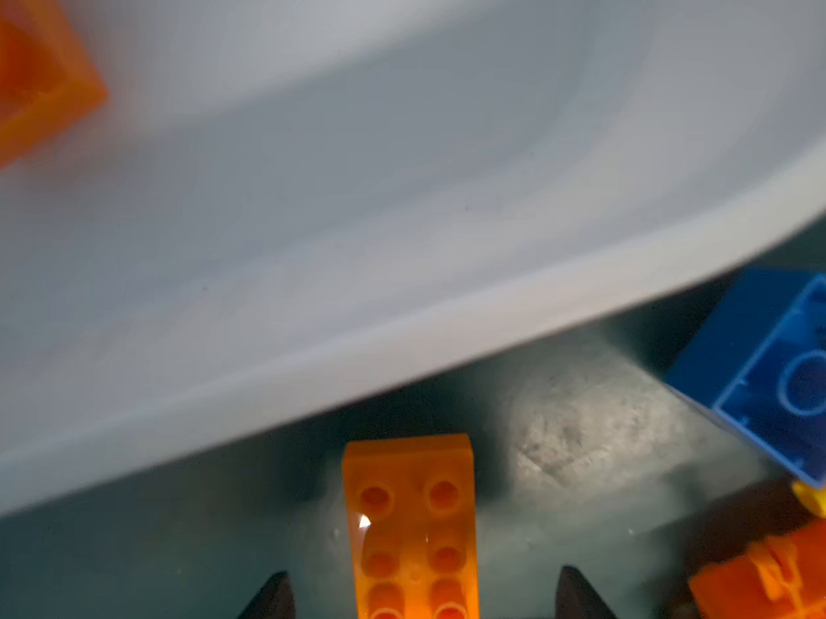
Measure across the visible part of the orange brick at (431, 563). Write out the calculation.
Actual span ≈ 3.1 cm
Edge pixels: (353, 567), (476, 561)
Span in the image = sqrt((476 - 353)^2 + (567 - 561)^2) = 123 px
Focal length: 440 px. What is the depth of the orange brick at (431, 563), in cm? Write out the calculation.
Distance from the camera = focal length * actual span / span in the image = 440 * 3.1 / 123 = 11.1 cm
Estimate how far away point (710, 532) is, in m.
0.12
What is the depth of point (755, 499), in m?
0.12
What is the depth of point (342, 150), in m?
0.10
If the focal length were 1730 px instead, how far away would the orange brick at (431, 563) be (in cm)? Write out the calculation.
Distance from the camera = focal length * actual span / span in the image = 1730 * 3.1 / 123 = 43.6 cm
